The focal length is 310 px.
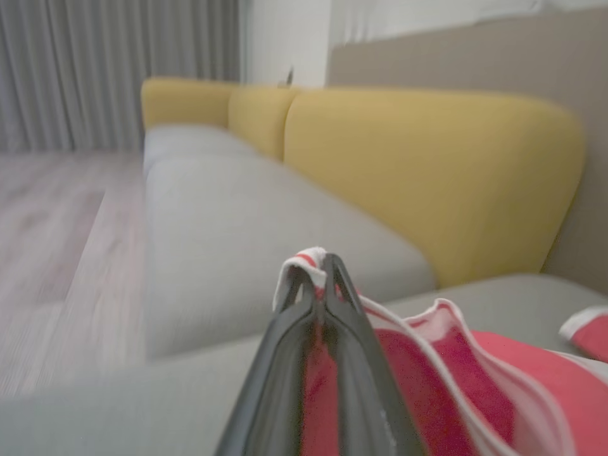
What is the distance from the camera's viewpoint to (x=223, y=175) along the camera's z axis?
3.366ft

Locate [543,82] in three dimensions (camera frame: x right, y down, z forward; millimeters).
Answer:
(594, -363, 733)

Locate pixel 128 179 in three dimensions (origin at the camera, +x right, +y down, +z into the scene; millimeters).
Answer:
(-1201, -332, 2166)

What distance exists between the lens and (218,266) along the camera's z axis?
528 millimetres

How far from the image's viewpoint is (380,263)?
593 mm

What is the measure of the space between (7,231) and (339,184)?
1443mm

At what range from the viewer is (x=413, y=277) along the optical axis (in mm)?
606

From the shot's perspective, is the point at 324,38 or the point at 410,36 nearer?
the point at 410,36

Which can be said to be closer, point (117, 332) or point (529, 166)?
point (529, 166)

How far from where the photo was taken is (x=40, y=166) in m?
2.320

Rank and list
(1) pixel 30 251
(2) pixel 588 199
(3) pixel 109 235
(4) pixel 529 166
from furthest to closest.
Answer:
(3) pixel 109 235
(1) pixel 30 251
(2) pixel 588 199
(4) pixel 529 166

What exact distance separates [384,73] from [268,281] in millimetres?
1126

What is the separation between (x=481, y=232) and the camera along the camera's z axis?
2.000 ft

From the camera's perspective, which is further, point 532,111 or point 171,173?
point 171,173

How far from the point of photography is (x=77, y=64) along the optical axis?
2.722 meters

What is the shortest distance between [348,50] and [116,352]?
1.534 m

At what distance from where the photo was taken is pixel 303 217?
74.3cm

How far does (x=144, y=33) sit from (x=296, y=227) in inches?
122.76

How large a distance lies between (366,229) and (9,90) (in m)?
3.409

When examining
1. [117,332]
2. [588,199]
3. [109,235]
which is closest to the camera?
[588,199]

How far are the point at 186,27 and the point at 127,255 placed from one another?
265.2cm

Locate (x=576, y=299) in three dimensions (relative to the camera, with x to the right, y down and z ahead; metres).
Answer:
(0.466, 0.122, 0.488)

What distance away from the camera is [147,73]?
2.952m
